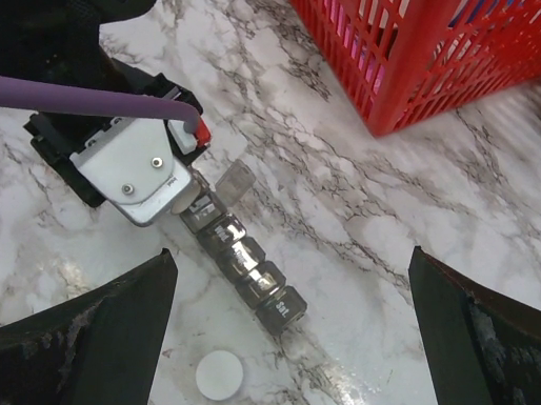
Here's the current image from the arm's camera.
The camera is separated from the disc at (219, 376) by 13.3 inches.
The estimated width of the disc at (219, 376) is 1.5 inches.
